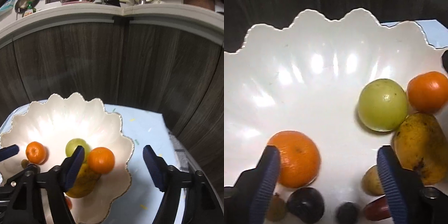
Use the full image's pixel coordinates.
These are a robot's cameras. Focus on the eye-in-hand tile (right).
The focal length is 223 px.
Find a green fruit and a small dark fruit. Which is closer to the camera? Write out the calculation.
Green fruit: pixel (382, 104), depth ≈ 18.6 cm
Small dark fruit: pixel (347, 214), depth ≈ 15.4 cm
Comparison: 15.4 < 18.6
Answer: small dark fruit
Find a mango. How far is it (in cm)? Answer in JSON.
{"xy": [423, 152], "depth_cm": 15.8}
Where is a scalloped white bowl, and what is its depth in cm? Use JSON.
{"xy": [266, 79], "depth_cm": 23.3}
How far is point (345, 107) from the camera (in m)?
0.234
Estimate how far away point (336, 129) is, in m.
0.217
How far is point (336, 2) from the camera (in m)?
0.521
